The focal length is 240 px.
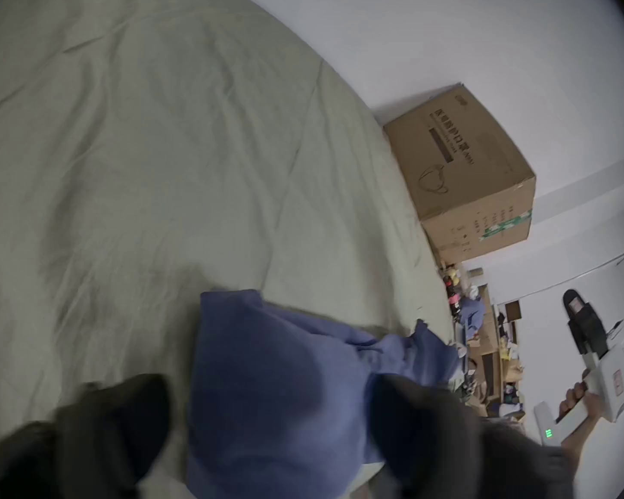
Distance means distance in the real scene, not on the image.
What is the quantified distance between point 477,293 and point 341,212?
1.202m

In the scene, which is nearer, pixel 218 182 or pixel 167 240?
pixel 167 240

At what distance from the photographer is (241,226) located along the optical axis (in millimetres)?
173

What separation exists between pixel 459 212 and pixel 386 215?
0.505 metres

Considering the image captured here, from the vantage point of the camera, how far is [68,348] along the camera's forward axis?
63 millimetres

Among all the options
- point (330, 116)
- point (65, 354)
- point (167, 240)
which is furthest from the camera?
point (330, 116)

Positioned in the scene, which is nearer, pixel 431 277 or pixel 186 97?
pixel 186 97

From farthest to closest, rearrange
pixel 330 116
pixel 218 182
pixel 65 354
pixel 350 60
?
1. pixel 350 60
2. pixel 330 116
3. pixel 218 182
4. pixel 65 354

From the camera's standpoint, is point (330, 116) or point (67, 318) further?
point (330, 116)

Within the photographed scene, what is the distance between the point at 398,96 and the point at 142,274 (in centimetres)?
125.9

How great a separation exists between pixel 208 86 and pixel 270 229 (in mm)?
165

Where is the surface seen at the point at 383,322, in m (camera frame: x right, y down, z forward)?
(0.101, 0.097, 0.318)

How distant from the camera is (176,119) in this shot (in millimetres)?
155

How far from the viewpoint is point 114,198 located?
10.3cm

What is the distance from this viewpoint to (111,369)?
76 mm

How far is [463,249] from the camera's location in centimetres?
104.7

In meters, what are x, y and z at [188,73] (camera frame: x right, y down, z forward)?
(-0.113, -0.179, 0.181)

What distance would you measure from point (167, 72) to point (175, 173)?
0.400 ft

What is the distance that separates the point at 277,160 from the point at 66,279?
213 millimetres

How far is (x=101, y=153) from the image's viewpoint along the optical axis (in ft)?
0.333

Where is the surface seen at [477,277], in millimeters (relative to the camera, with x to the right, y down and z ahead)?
(1974, 294, 2490)

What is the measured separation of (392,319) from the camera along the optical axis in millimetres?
346

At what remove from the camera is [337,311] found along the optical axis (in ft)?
0.776
